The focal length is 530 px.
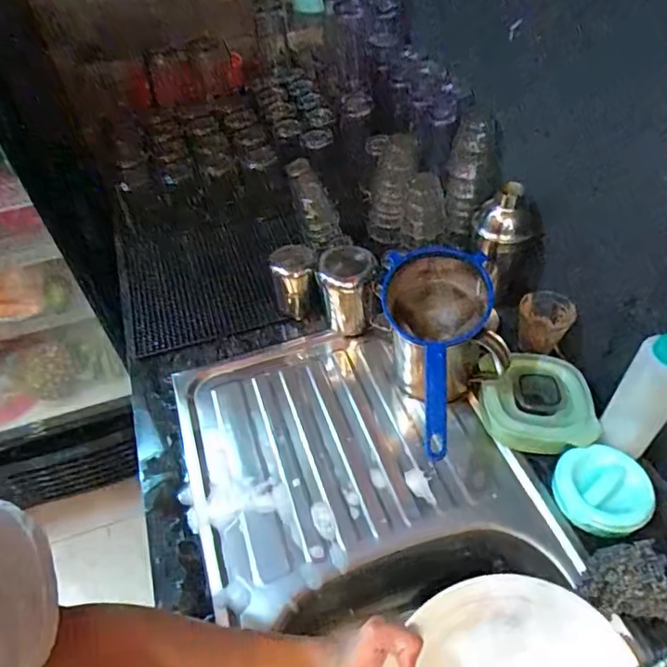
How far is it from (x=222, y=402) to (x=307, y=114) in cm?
59.7

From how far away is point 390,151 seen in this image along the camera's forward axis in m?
0.833

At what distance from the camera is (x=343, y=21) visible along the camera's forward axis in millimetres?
945

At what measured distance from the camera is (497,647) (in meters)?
0.446

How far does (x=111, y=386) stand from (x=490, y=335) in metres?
1.124

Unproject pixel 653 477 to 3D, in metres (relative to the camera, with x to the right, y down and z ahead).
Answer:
(0.377, 0.170, 0.626)

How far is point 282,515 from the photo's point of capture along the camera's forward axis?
62.0 cm

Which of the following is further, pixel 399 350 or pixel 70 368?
pixel 70 368

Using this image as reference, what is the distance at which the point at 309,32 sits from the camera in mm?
1190

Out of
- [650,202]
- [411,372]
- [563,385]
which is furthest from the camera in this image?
[411,372]

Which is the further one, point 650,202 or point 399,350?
point 399,350

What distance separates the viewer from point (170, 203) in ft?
3.371

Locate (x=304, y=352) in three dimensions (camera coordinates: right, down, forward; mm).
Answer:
(-44, 29, 800)

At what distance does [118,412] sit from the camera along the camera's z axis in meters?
1.430

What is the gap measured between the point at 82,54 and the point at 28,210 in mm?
436

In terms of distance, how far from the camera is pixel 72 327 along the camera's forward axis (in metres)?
1.333

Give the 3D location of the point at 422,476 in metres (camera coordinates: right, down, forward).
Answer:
(0.109, 0.175, 0.650)

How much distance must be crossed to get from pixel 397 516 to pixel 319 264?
13.85 inches

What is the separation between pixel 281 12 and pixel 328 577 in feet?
3.651

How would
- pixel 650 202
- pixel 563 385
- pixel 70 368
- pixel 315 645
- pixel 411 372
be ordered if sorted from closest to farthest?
pixel 315 645, pixel 650 202, pixel 563 385, pixel 411 372, pixel 70 368

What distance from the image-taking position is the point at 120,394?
4.734ft

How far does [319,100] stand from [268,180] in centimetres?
22.3
